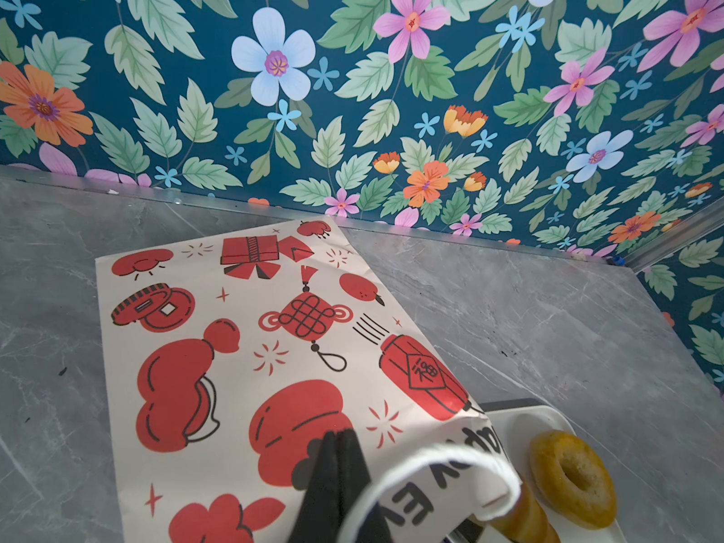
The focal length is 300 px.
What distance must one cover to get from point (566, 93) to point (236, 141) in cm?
43.5

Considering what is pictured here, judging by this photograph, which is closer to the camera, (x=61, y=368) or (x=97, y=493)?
(x=97, y=493)

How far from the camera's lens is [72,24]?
10.69 inches

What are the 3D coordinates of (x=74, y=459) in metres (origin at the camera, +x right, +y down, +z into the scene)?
(-0.239, 0.146, 0.231)

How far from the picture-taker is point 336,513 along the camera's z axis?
6.4cm

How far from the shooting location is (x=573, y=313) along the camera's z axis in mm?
564

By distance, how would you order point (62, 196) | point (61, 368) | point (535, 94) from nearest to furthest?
point (61, 368) → point (62, 196) → point (535, 94)

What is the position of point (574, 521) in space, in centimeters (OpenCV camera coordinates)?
(22.4, 24.8, 33.2)

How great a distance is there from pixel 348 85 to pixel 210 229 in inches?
9.65

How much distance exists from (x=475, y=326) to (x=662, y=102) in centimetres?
38.3

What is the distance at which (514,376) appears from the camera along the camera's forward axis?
0.44 m

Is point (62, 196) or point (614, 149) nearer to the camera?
point (62, 196)

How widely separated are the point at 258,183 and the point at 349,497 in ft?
1.44

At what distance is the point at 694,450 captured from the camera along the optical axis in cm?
48.6

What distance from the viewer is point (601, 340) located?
54.9 centimetres

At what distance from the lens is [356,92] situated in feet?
1.21

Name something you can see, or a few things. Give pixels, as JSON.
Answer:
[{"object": "ring bagel", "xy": [573, 480]}, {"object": "white cord handle", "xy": [442, 458]}]

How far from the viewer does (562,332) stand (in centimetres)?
52.6
